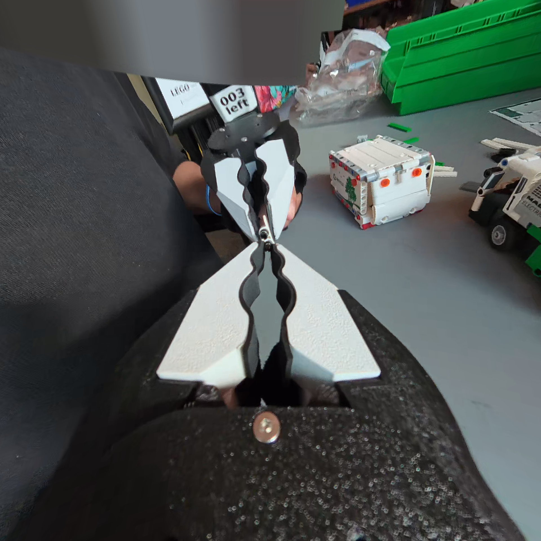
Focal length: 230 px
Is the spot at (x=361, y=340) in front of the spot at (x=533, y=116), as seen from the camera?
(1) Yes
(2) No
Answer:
1
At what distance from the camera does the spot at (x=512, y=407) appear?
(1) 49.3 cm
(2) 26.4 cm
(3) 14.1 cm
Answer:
3
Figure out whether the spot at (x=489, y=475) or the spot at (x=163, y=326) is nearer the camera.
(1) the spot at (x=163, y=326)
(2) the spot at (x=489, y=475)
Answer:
1
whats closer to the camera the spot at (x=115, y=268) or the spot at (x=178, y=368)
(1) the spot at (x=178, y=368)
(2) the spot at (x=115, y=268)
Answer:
1
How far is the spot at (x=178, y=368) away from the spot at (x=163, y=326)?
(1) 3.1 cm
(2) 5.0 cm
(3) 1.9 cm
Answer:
3
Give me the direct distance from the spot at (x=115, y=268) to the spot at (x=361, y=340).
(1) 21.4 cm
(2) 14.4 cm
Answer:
1
